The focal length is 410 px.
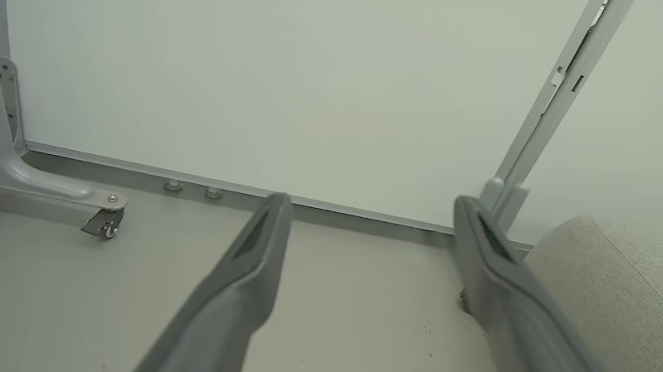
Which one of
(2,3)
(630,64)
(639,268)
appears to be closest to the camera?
(639,268)

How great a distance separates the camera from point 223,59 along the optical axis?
731 millimetres

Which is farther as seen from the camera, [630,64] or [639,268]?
[630,64]

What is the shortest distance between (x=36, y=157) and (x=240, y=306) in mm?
949

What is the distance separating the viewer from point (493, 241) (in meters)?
0.092

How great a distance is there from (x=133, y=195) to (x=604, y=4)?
99.6 cm

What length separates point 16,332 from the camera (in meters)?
0.586

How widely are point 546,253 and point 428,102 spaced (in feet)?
1.149

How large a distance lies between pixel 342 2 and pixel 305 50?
101 millimetres

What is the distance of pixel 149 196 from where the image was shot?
35.08 inches

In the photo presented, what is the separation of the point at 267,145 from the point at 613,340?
0.655 metres

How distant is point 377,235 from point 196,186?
17.26 inches

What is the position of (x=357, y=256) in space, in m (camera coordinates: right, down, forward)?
(0.058, 0.156, 0.901)

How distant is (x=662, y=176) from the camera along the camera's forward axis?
2.950ft

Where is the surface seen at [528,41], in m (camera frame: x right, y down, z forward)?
(0.364, -0.268, 0.730)

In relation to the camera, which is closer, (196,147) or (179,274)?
(179,274)

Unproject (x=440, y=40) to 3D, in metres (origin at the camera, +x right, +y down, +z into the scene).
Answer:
(0.196, -0.264, 0.724)

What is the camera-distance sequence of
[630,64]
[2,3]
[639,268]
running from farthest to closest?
[630,64] > [2,3] > [639,268]

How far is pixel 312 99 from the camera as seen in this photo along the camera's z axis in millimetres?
778

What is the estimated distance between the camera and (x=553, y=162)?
2.854 feet

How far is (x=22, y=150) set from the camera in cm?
80.4

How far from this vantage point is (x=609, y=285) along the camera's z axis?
539 millimetres
